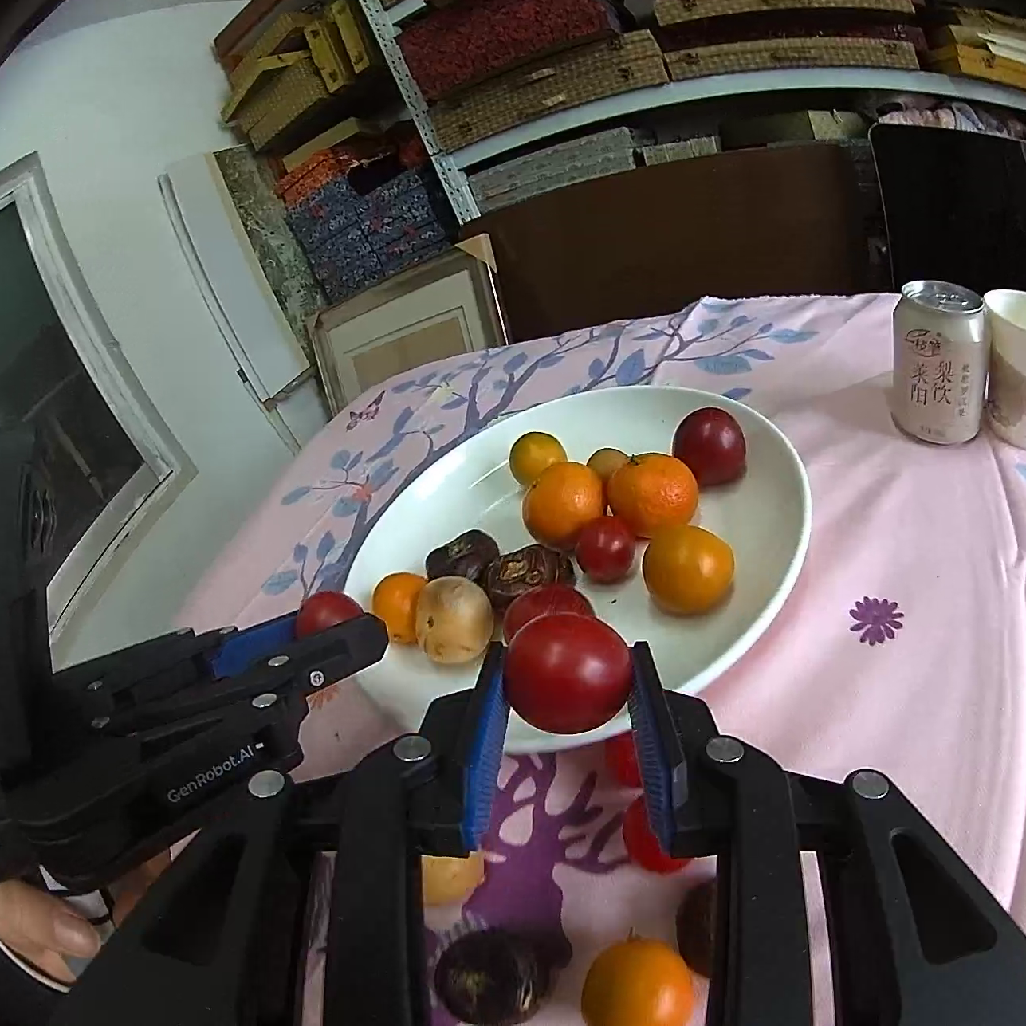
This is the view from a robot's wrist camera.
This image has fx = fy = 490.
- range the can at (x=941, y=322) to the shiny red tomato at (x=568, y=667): 10.3 inches
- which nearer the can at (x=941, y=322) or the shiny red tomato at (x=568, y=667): the shiny red tomato
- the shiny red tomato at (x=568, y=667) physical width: 1.1 inches
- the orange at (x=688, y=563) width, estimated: 1.5 inches
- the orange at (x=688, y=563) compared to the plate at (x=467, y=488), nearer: the orange
